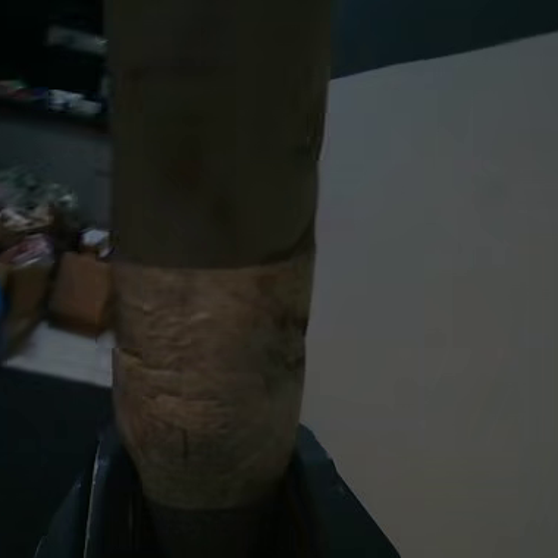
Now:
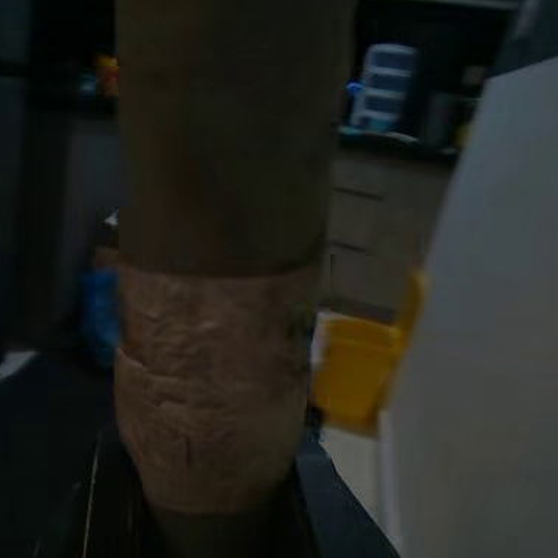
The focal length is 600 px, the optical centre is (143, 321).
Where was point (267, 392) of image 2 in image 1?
on the gripper
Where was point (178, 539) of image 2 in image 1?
on the gripper
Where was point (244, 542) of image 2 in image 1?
on the gripper
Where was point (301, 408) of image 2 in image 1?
on the gripper
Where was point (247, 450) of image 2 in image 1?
on the gripper
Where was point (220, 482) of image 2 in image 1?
on the gripper
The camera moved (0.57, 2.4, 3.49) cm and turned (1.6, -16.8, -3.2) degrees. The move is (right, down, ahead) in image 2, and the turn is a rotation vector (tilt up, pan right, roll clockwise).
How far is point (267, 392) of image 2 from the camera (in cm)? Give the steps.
Same point in image 1: it moves with the camera, so can't triangulate
Depth ≈ 6.6 cm
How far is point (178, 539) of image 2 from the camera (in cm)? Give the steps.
Same point in image 1: it moves with the camera, so can't triangulate
Depth ≈ 7.5 cm
